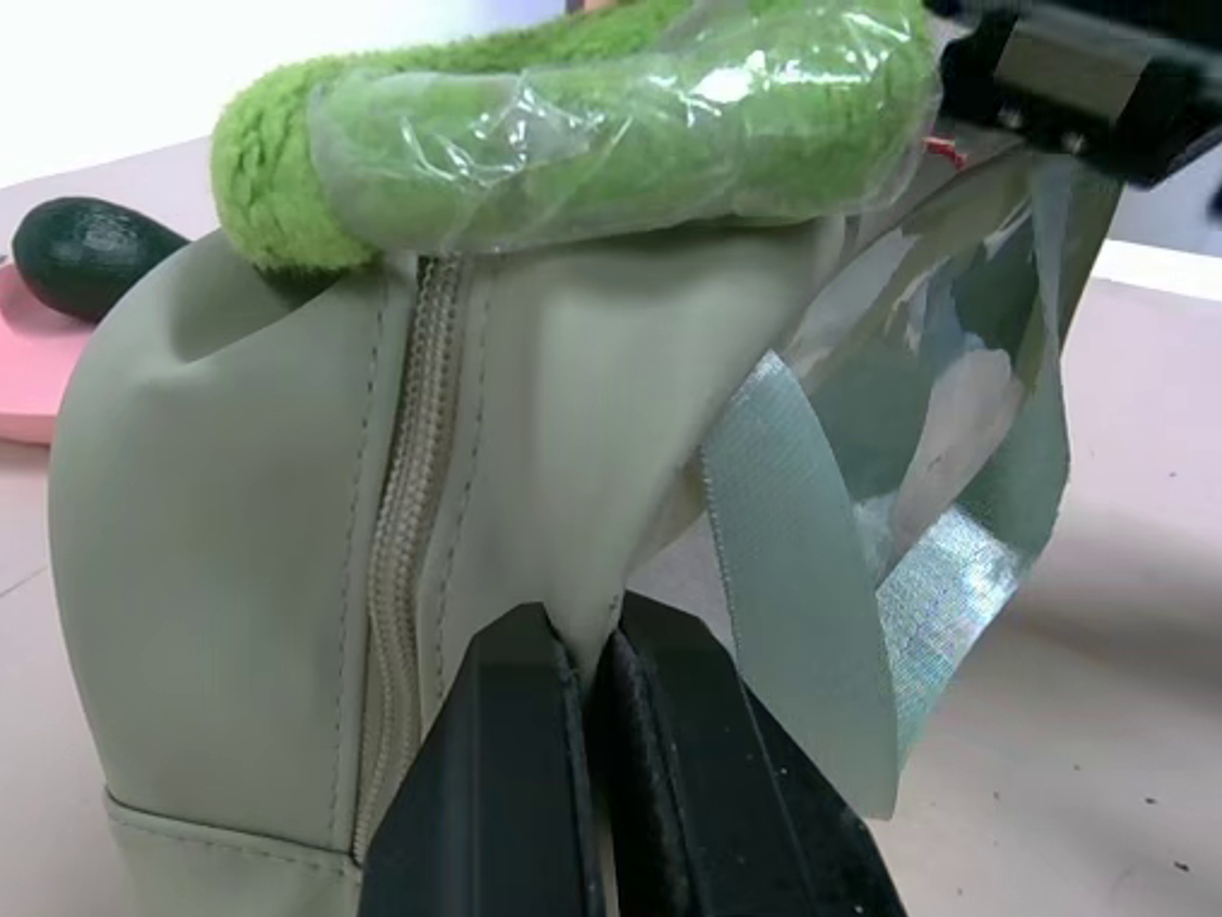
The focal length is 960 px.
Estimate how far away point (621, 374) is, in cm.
9.3
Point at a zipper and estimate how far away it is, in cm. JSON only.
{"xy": [426, 410], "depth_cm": 10.4}
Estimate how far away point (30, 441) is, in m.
0.356
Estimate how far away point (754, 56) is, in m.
0.090
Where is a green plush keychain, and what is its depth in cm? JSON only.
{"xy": [645, 114], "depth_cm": 8.8}
